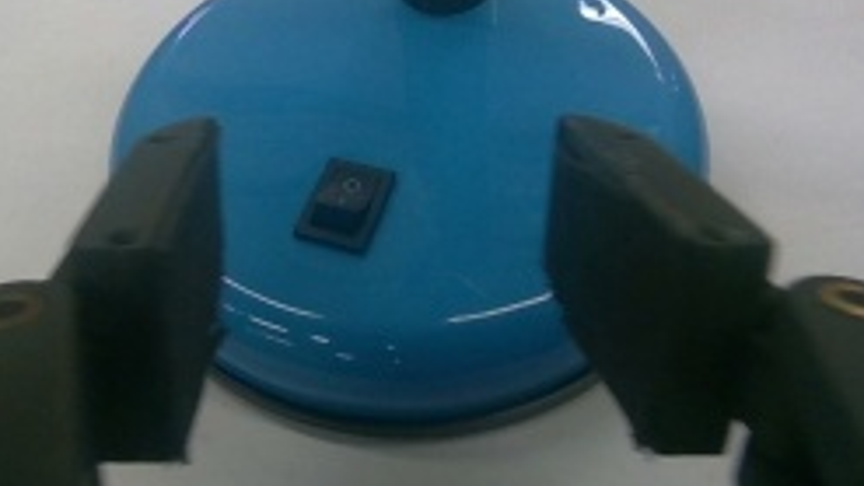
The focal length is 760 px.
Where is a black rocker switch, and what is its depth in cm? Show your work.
Position in the image: (351, 201)
Opposite edges: (315, 191), (379, 220)
Size in pixels = √((379 - 315)² + (220 - 191)²) = 70 px
True size ≈ 1.5 cm
Distance = focal length × true size / size in pixels = 760 × 1.5 / 70 = 16.3 cm
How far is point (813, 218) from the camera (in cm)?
17.6
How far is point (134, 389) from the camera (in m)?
0.08
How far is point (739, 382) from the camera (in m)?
0.08
